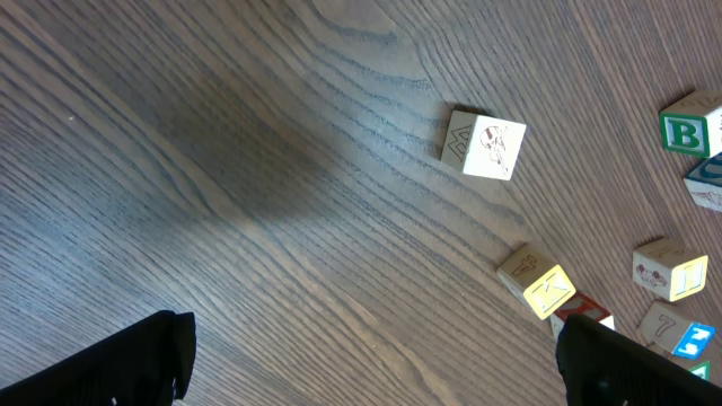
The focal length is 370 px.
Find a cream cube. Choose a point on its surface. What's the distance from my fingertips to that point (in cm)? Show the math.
Where the fingertips would meet: at (358, 333), depth ≈ 9.5 cm
Cream cube: at (482, 144), depth ≈ 19.0 cm
Ahead = object depth - fingertip depth = 19.0 - 9.5 = 9.5 cm
Right of the fingertips ≈ 6.3 cm
Down from the fingertips ≈ -6.4 cm
Total distance = √(ahead² + right² + down²) = √(9.5² + 6.3² + (-6.4)²) = 13.1 cm
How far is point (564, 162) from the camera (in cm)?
24.0
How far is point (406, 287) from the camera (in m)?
0.24
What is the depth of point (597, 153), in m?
0.24
